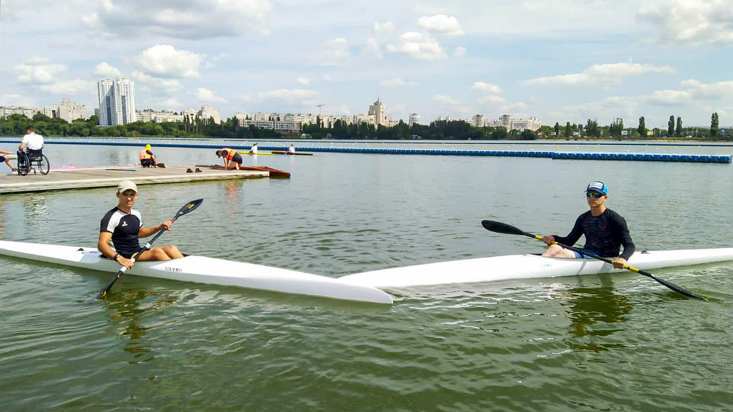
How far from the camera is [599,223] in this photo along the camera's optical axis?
909 cm

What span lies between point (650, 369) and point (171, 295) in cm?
712

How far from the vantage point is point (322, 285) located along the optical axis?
26.1 ft

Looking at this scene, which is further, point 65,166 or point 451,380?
point 65,166

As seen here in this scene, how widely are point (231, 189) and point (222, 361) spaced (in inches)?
729

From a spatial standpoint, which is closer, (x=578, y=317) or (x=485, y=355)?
(x=485, y=355)

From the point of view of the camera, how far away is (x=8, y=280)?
887 cm

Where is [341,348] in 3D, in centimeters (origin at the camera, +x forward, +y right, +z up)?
(634, -33, -186)

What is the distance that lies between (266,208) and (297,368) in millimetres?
12471

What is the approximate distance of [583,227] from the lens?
931cm

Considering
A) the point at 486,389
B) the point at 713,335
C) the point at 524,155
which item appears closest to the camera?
the point at 486,389

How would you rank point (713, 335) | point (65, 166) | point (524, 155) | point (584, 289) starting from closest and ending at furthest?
point (713, 335), point (584, 289), point (65, 166), point (524, 155)

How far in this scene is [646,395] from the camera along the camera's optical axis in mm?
5281

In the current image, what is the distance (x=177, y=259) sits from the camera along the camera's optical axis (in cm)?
889

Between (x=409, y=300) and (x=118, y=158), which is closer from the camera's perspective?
(x=409, y=300)

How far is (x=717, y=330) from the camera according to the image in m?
7.06

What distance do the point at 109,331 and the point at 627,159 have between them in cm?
6508

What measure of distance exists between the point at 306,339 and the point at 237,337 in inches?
37.2

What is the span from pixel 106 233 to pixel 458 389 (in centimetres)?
618

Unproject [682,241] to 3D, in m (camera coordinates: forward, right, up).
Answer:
(13.19, 8.58, -0.96)

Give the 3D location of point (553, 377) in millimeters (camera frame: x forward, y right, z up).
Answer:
(5668, 2188, -2005)

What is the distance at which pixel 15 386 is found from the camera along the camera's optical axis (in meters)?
5.30

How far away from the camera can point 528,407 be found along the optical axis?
199 inches
